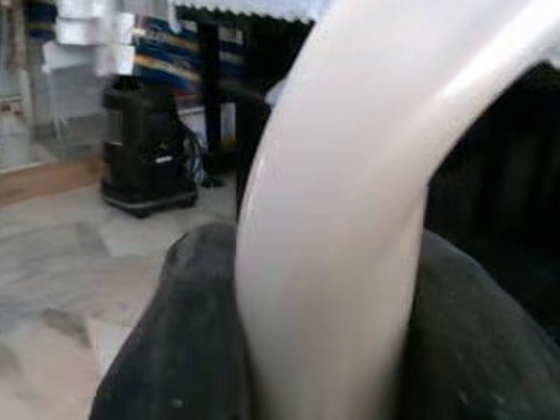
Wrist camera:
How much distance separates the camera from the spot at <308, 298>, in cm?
6.1 cm
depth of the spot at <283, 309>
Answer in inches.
2.4 in
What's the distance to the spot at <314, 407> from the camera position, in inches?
2.6 in
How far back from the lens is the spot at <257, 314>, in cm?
6.4 cm
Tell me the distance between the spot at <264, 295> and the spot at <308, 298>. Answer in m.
0.005 m
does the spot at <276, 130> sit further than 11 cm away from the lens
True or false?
false
